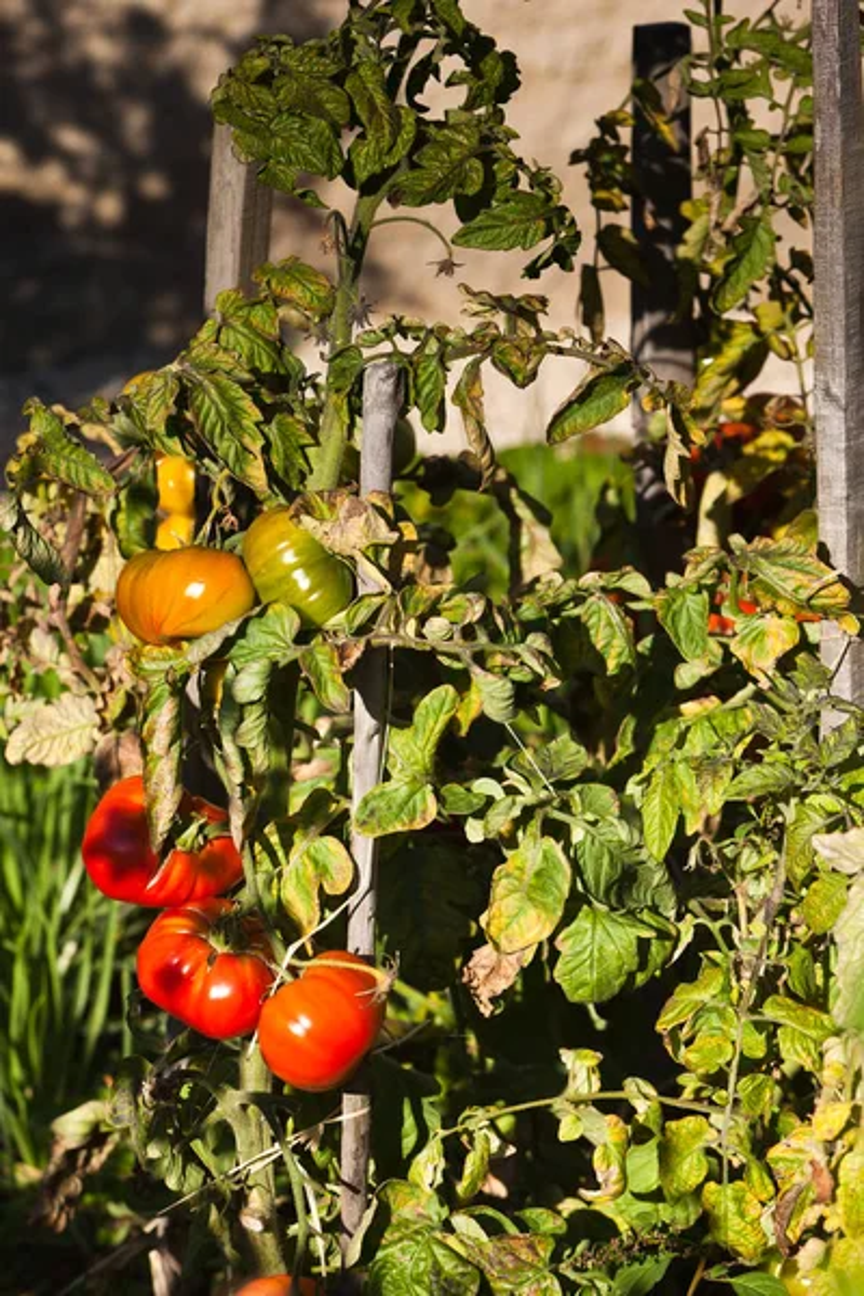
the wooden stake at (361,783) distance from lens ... 1.45 metres
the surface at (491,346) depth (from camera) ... 1.41 metres
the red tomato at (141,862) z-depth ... 1.49 metres
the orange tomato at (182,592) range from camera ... 1.41 metres
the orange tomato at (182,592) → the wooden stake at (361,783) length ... 0.15 metres
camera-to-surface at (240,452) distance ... 1.45 metres
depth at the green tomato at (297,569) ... 1.42 metres
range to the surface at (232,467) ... 1.45 metres
